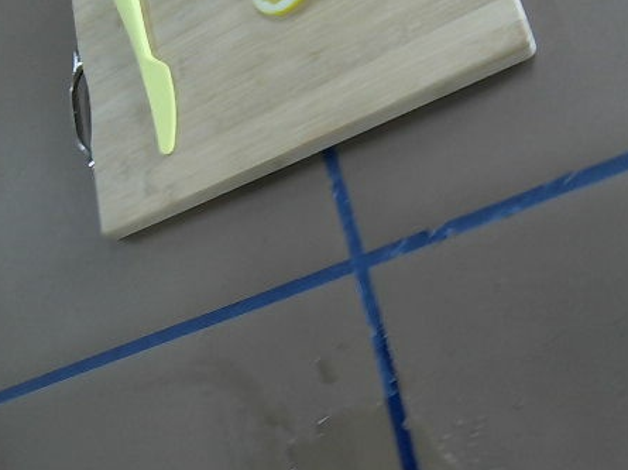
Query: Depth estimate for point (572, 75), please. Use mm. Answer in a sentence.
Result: Relative to the camera, point (572, 75) sits at a depth of 384 millimetres.
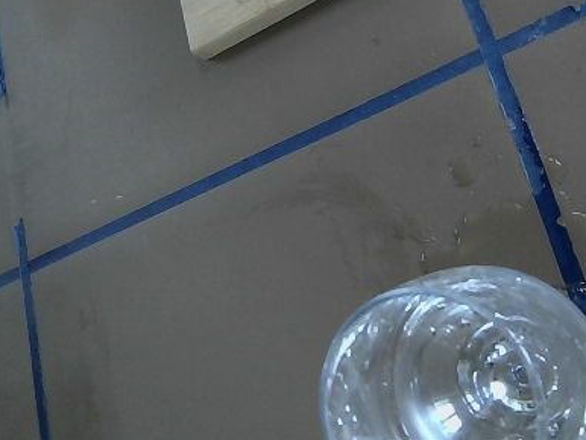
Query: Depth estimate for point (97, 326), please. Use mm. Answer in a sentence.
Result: Relative to the camera, point (97, 326) sits at a depth of 526 millimetres.
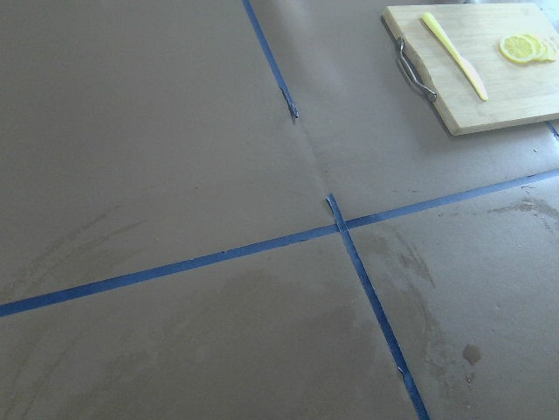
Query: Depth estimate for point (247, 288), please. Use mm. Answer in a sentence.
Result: Relative to the camera, point (247, 288) sits at a depth of 394 millimetres.
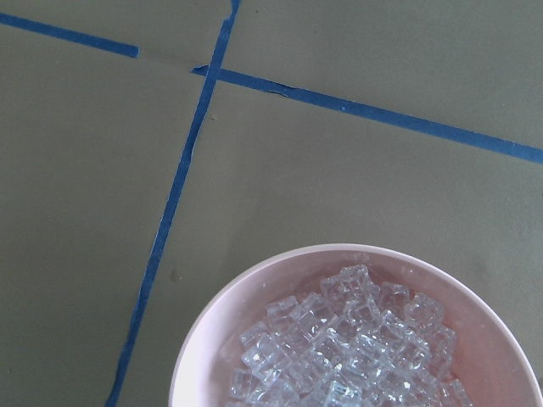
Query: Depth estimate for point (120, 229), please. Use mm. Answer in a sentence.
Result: Relative to the camera, point (120, 229) sits at a depth of 343 millimetres.
